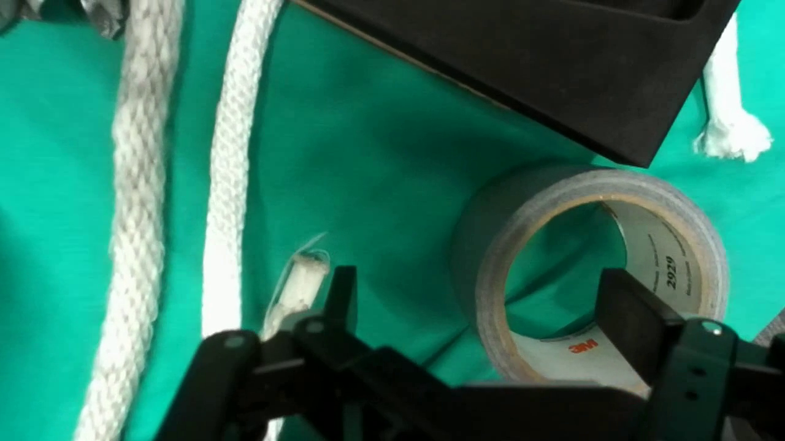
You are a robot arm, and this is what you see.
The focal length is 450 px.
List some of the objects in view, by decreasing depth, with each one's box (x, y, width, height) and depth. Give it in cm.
white braided rope: [694, 13, 78, 149]; 19.0 cm
white braided rope: [259, 234, 71, 207]; 18.8 cm
white braided rope: [202, 0, 79, 337]; 17.2 cm
gray duct tape roll: [451, 165, 278, 228]; 17.2 cm
white braided rope: [74, 0, 109, 441]; 16.4 cm
black plastic box: [297, 0, 443, 167]; 15.3 cm

